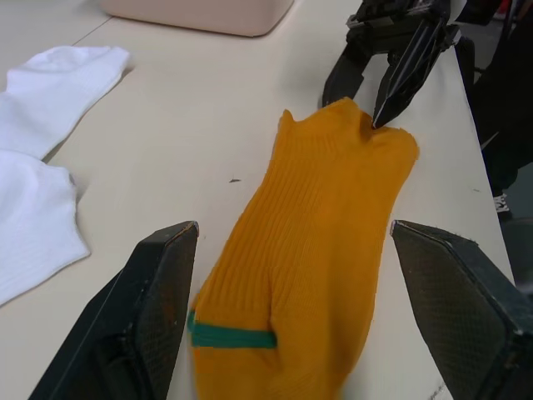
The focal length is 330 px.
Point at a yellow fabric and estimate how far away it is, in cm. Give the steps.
Location: (295, 272)
Opposite edges: (233, 230), (374, 296)
Span in the image = √((374 − 233)² + (296 − 230)²) = 156 px
True span ≈ 7.8 cm
Depth = focal length × true span ÷ span in the image = 330 × 7.8 ÷ 156 = 16.5 cm
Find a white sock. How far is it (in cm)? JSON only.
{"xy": [42, 242], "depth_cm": 17.7}
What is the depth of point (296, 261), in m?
0.16
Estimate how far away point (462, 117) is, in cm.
25.5
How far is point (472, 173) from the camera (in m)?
0.21
